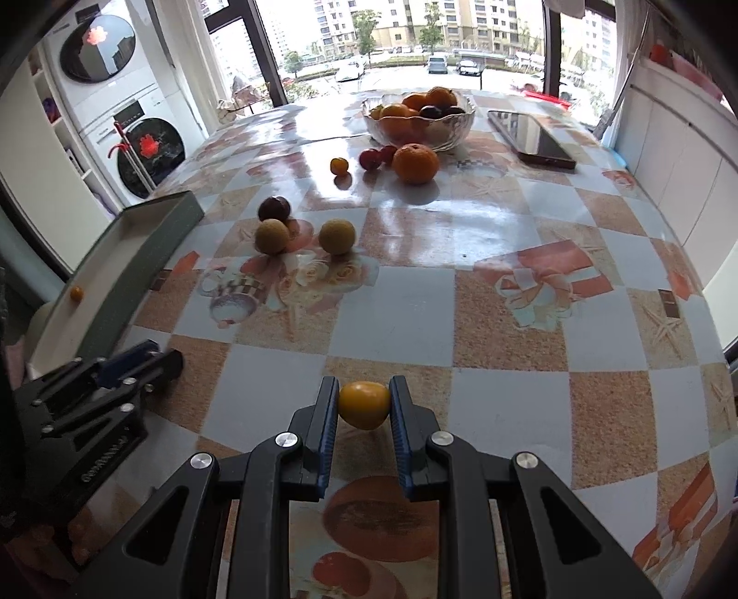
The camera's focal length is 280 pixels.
estimated depth of the spot at pixel (240,468): 6.7 cm
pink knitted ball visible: No
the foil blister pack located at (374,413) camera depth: No foil blister pack in this image
range to the spot at pixel (307,317): 16.7 cm
the small yellow fruit located at (365,404) depth estimate: 10.3 cm
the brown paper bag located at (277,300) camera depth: Not in the image
